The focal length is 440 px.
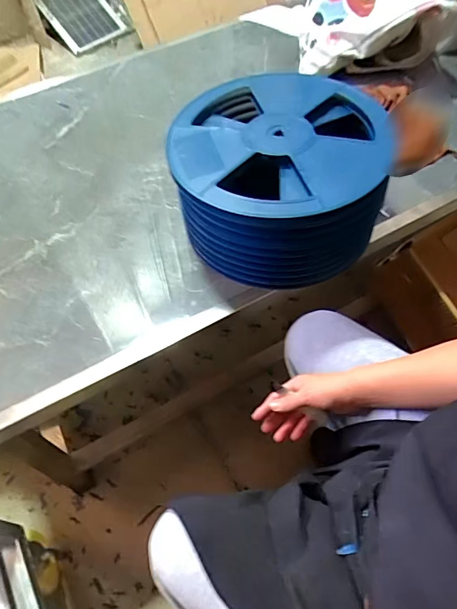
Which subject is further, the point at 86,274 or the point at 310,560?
the point at 86,274

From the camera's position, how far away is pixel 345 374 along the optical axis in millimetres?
586

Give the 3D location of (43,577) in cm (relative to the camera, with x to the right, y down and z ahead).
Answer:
(-33.9, 50.1, 79.9)

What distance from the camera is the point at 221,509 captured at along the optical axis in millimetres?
540

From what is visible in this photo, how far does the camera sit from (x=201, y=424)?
3.219 feet

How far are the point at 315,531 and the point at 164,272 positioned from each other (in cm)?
42.0

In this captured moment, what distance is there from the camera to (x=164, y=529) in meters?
0.530

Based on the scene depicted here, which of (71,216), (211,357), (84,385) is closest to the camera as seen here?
(84,385)

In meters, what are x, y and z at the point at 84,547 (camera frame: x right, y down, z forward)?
(-0.292, 0.491, 0.880)

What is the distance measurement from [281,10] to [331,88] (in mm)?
451

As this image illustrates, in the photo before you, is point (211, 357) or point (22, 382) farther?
point (211, 357)

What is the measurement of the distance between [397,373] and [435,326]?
352 millimetres

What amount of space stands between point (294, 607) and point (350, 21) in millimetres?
987

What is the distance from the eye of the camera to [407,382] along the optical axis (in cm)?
54.0

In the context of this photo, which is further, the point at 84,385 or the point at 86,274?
the point at 86,274

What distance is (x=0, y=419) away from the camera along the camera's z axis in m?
0.586

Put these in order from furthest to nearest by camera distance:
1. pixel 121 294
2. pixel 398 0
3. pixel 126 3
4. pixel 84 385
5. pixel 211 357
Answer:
1. pixel 126 3
2. pixel 211 357
3. pixel 398 0
4. pixel 121 294
5. pixel 84 385

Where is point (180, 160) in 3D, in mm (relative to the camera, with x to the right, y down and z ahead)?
(-66, -199, 601)

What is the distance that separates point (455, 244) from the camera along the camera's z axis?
1047 mm

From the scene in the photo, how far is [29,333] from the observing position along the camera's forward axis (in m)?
0.650

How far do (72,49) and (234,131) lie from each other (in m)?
1.571

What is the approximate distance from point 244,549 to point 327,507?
4.66 inches

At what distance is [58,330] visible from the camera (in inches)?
25.53
